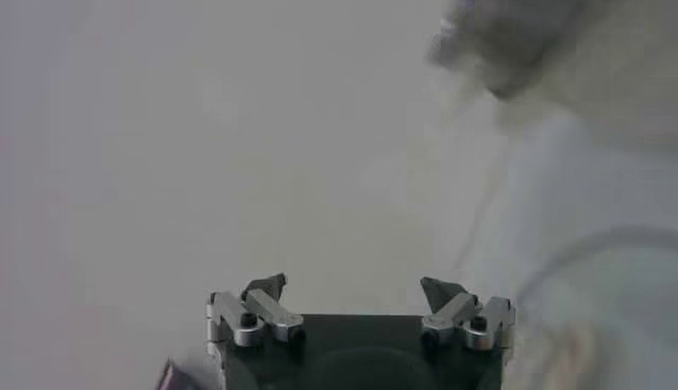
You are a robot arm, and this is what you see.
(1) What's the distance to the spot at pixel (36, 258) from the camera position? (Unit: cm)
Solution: 78.6
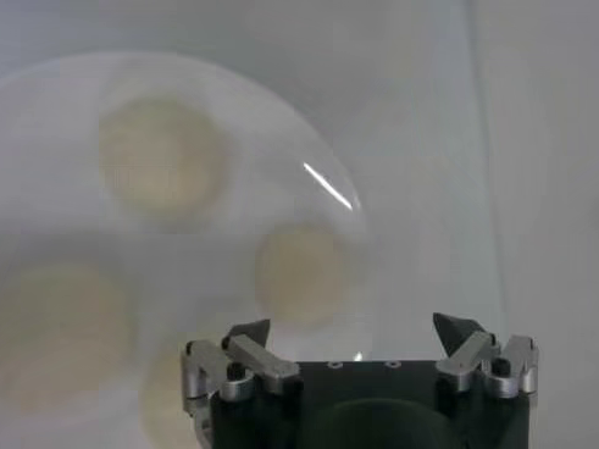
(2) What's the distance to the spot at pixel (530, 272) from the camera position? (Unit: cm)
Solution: 44.5
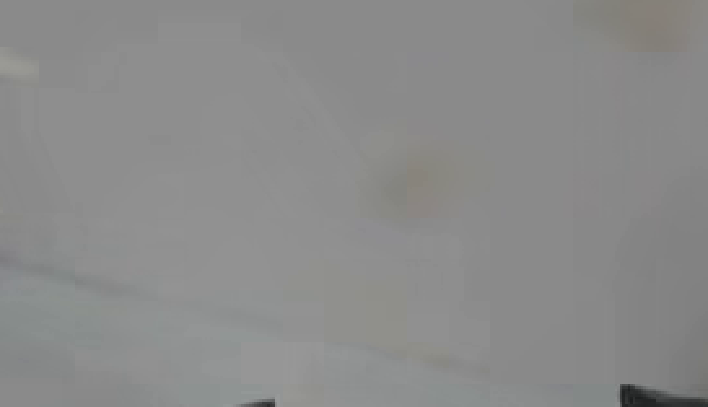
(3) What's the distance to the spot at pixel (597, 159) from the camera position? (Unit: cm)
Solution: 67.9
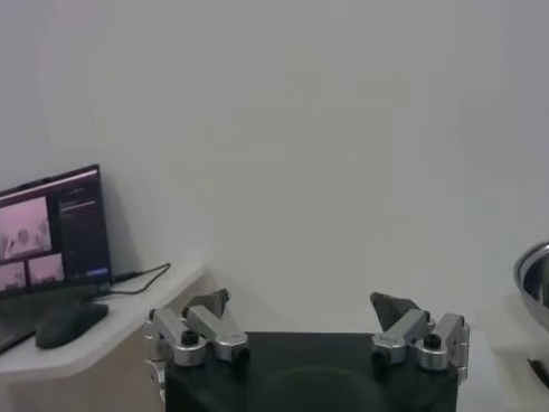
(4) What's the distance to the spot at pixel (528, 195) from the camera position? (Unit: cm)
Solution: 58.9
